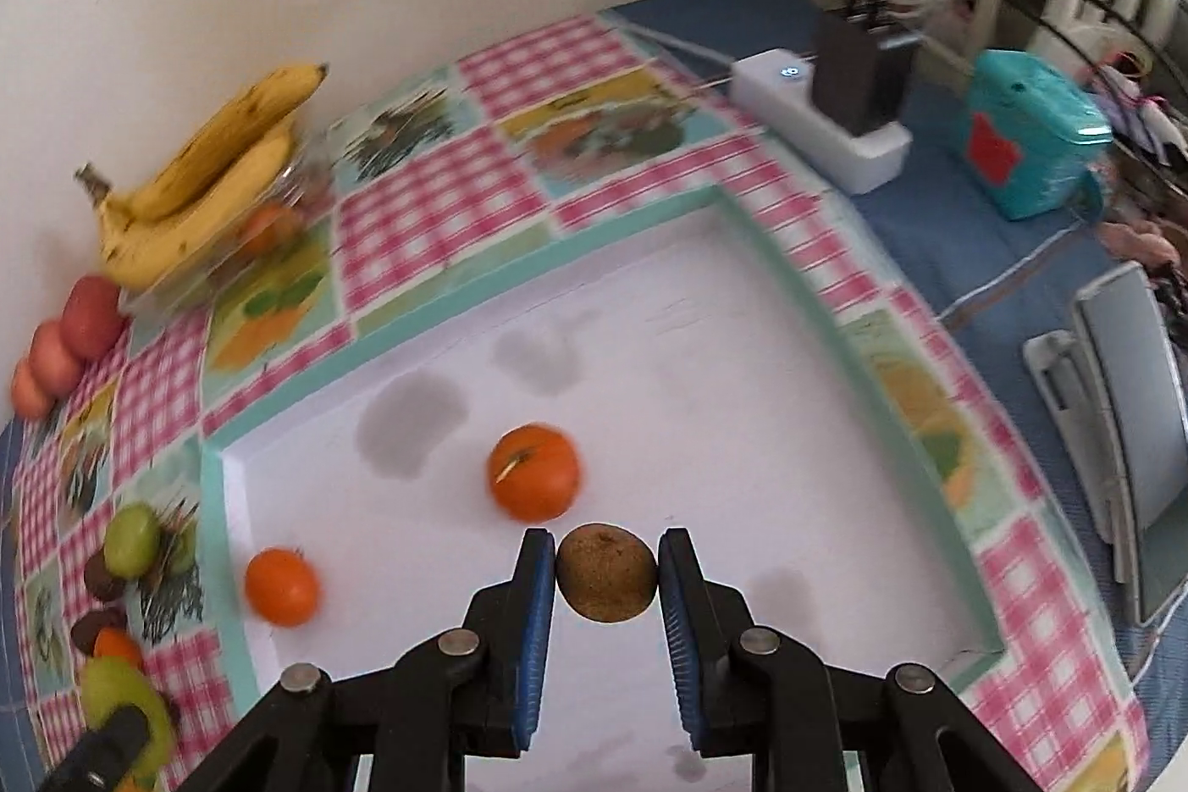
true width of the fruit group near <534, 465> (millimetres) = 31
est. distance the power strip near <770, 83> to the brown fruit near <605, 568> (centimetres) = 26.8
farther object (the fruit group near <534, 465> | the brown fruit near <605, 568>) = fruit group
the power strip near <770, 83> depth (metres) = 0.237
